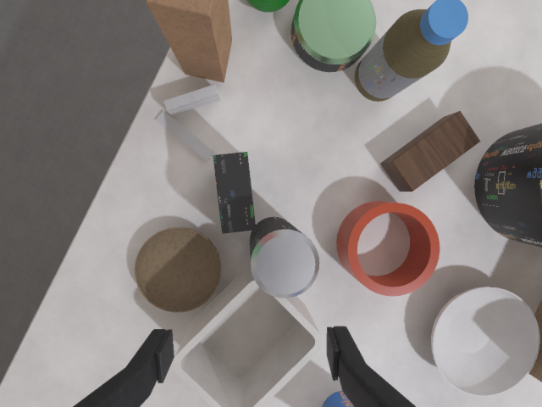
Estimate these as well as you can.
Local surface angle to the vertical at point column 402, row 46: 25 degrees
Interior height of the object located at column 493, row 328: 3 cm
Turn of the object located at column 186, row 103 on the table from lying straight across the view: 19 degrees
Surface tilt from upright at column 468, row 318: 90 degrees
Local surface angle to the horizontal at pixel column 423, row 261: 89 degrees
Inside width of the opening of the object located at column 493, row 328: 12 cm
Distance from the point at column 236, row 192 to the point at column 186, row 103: 12 cm
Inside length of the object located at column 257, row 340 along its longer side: 10 cm
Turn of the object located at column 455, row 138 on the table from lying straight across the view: 36 degrees
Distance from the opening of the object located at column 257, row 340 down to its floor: 7 cm
